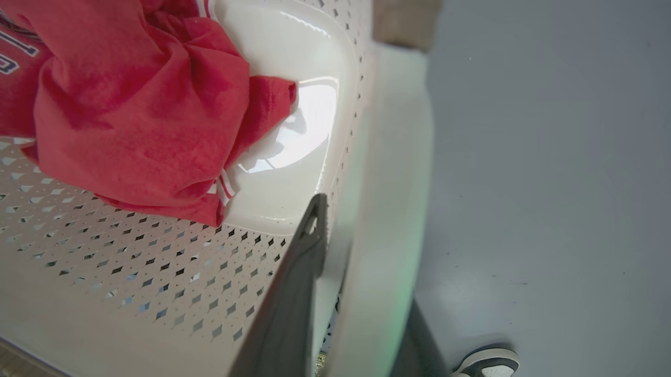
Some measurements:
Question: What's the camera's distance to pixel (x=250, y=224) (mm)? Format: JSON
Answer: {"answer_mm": 255}

